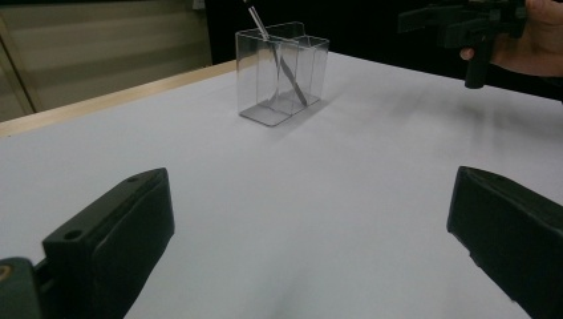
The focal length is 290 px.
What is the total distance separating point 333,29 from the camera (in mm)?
1005

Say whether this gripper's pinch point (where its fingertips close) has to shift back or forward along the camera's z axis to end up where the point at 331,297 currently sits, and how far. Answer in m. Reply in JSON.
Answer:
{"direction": "forward", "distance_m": 0.061}

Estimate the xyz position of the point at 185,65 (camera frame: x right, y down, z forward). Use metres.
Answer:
(-0.617, -0.600, 1.837)

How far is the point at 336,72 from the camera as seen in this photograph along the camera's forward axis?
1.807 ft

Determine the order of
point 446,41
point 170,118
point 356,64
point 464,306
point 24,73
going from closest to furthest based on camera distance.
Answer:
point 464,306, point 446,41, point 170,118, point 356,64, point 24,73

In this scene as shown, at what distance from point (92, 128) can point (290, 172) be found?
9.10 inches

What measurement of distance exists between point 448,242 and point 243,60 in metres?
0.267

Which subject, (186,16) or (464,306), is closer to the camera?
(464,306)

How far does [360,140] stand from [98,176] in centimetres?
27.1

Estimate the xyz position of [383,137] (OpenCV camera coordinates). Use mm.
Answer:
(122, -27, 347)

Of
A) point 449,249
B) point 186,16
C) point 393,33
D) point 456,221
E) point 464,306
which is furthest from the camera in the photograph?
point 186,16

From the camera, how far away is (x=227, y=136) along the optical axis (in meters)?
0.327

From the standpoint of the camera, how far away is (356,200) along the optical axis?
0.251 metres

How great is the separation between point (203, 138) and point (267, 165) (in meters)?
0.085

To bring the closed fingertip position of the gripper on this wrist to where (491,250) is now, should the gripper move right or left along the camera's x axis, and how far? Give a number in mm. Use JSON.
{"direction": "right", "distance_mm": 46}

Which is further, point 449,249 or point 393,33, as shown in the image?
point 393,33

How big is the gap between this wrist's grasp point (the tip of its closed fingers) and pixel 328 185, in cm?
15.6

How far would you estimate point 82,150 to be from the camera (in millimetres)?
284

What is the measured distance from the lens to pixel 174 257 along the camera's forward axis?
191mm

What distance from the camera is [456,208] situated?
0.089 meters

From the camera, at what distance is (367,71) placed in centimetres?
56.8

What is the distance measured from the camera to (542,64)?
13.82 inches

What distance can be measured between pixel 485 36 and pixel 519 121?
189mm

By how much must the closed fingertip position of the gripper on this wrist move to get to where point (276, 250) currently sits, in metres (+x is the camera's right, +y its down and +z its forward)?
(-0.013, 0.056, 0.088)

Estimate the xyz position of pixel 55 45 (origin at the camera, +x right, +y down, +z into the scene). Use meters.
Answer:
(-0.977, -0.491, 1.232)

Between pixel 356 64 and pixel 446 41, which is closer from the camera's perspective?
pixel 446 41

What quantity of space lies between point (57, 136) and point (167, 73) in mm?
1592
